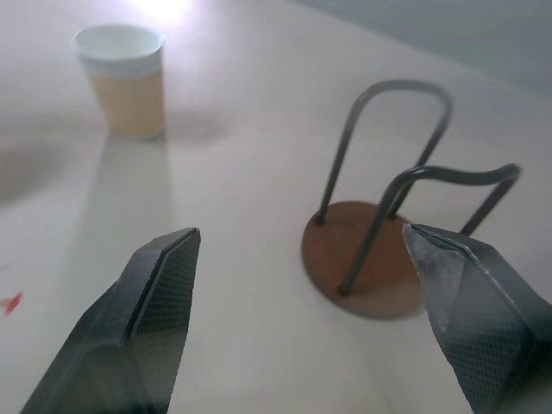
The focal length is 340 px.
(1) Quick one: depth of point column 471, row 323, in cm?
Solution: Approximately 7.2 cm
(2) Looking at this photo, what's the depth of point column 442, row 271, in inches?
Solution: Approximately 3.3 in
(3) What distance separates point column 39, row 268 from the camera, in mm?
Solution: Approximately 229 mm
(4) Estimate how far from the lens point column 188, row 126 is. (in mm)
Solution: Approximately 362 mm
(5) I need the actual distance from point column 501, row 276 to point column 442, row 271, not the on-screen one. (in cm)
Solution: Approximately 1.6 cm
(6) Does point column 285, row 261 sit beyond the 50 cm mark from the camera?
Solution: No
